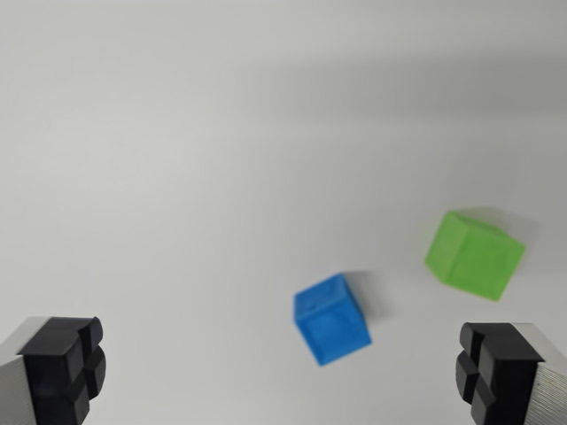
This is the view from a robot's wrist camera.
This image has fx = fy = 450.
If you cut the photo vertically between the blue cube @ (x=330, y=318) and the green cube @ (x=473, y=257), would the green cube @ (x=473, y=257) be on the right-hand piece? yes
If you number the objects in this photo along a horizontal line so that the green cube @ (x=473, y=257) gets a smaller number than the blue cube @ (x=330, y=318), do you start counting from the right or left? right
